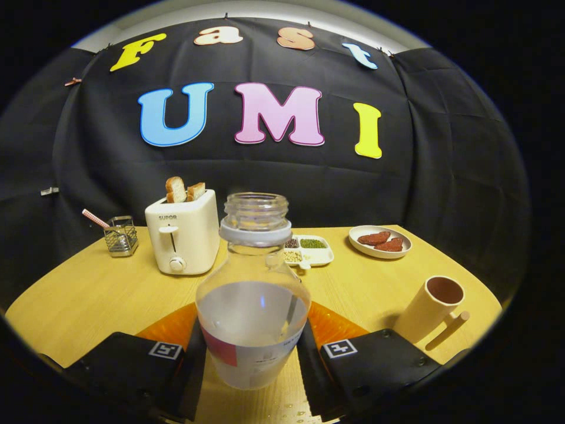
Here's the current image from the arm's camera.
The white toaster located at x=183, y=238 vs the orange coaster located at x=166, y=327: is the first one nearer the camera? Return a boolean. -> false
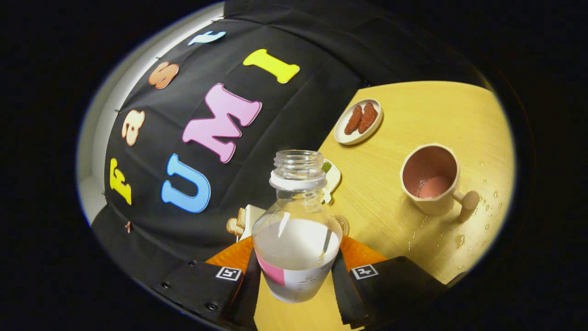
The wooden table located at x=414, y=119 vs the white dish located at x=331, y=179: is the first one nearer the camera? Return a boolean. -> true
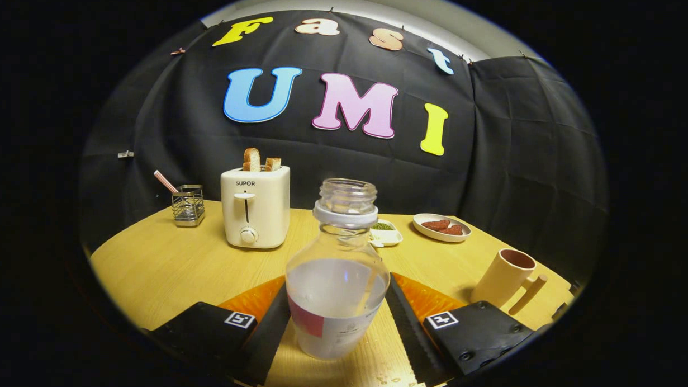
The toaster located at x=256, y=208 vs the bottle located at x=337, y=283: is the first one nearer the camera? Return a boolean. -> false
